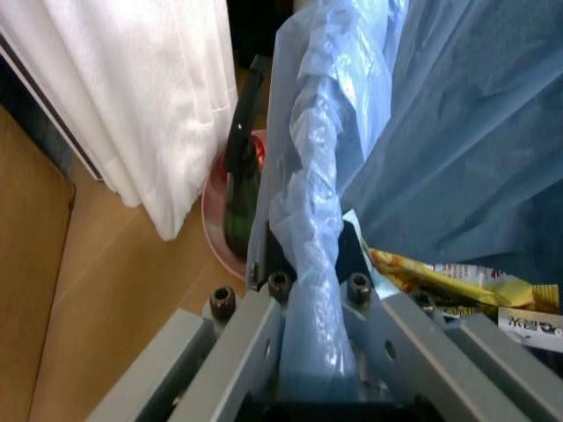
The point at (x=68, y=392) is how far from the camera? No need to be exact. 38cm.
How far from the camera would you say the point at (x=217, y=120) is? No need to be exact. 43cm.
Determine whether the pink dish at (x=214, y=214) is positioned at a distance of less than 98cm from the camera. Yes.
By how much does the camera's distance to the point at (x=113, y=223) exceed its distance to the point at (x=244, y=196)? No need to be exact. 12cm.
